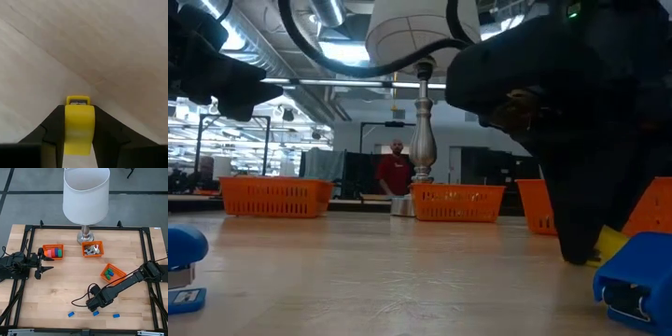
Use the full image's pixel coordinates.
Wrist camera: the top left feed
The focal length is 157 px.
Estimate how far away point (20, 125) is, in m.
0.115
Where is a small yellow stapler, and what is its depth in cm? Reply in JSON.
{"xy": [78, 122], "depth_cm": 8.6}
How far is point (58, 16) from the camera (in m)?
0.094
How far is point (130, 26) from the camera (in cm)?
9.3
